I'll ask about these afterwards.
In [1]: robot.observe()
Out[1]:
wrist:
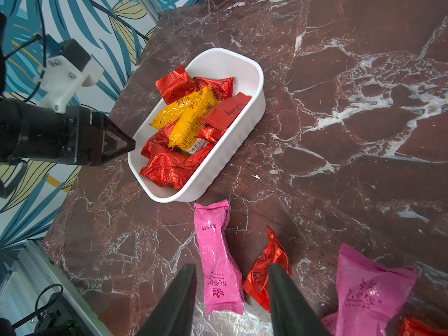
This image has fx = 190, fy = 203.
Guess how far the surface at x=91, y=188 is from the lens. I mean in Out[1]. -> It's 46.2 cm away.
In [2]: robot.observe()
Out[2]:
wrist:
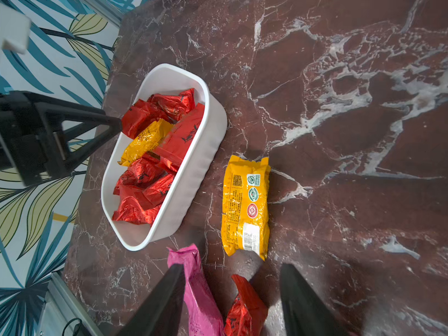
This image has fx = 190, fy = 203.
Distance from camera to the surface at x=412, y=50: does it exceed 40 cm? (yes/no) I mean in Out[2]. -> No.
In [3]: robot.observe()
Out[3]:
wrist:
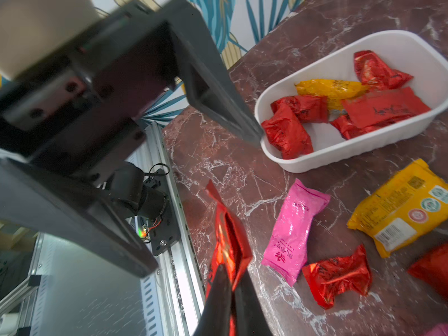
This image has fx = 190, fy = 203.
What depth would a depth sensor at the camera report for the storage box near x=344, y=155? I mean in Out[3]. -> Looks like 27.5 cm.
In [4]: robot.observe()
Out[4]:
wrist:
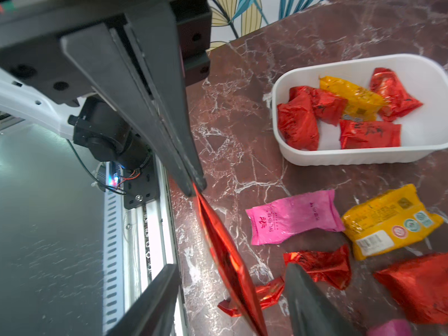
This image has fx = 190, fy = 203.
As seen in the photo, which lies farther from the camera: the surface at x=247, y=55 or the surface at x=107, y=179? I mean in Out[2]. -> The surface at x=107, y=179 lies farther out.
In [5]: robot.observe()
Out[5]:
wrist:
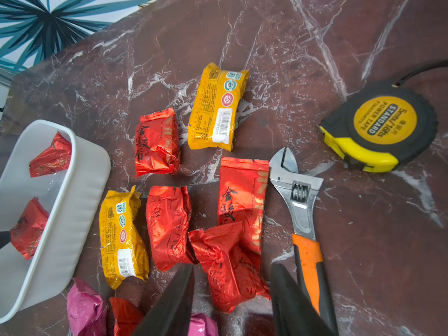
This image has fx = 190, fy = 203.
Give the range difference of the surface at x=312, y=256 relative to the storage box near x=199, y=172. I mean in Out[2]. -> Something like -6.9 cm.
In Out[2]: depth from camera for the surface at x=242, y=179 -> Around 22.1 cm.
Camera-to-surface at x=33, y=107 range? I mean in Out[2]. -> About 18.0 cm from the camera.
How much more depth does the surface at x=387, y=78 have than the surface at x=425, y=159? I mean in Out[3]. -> My estimate is 4.0 cm.
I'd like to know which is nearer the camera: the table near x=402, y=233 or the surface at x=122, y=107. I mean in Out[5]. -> The table near x=402, y=233 is closer.
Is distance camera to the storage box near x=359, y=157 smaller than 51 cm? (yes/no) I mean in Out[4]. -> Yes.
